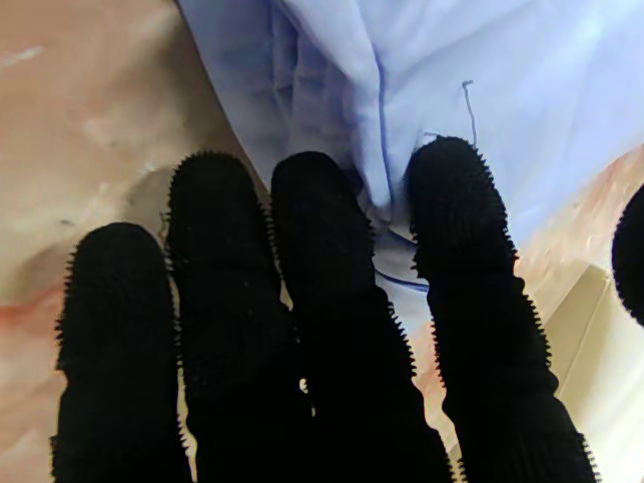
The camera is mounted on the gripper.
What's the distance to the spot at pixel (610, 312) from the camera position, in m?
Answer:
0.517 m
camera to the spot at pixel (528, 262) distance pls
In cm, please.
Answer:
40.2 cm
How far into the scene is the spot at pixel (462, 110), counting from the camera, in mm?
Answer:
124 mm
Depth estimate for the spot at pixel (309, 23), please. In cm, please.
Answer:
9.7 cm
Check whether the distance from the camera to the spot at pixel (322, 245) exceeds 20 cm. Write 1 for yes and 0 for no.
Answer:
0
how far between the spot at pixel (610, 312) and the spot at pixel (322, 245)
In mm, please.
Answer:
513 mm
